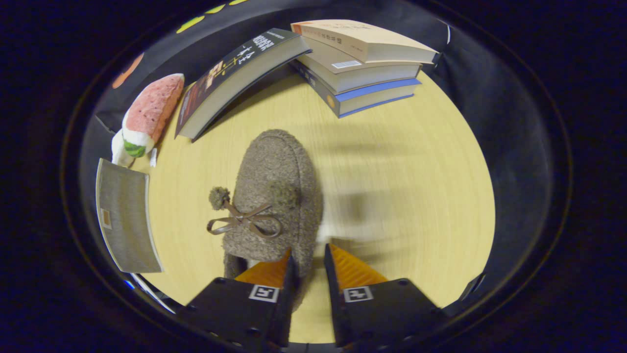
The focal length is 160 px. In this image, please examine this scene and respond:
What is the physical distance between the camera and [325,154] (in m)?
0.194

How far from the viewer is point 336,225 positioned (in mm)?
166

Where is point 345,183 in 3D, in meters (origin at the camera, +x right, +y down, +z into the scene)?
(0.031, 0.005, 0.181)

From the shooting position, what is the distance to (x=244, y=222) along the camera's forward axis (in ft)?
0.359

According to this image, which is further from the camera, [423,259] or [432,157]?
[432,157]

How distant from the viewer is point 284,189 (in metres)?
0.121

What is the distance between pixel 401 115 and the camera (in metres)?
0.213

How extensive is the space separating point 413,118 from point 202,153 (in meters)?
0.360

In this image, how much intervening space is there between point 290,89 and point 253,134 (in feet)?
0.396

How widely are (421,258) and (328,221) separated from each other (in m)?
0.139

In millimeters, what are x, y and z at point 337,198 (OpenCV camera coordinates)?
(22, 24, 176)

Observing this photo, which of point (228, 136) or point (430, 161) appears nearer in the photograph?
point (430, 161)

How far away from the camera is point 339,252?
122 millimetres

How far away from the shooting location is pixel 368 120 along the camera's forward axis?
0.688 feet

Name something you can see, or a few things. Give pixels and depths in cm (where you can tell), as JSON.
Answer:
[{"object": "watermelon-slice plush toy", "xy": [147, 115]}, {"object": "dark book", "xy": [235, 78], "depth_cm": 14.5}, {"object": "brown fuzzy shoe", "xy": [274, 196], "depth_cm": 11.8}, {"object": "wooden table", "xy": [401, 196], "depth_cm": 17.3}, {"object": "grey woven-looking panel", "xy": [125, 220]}]

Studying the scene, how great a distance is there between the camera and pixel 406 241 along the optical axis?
0.508ft

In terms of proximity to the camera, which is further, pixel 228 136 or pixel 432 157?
pixel 228 136

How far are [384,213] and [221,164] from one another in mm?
230
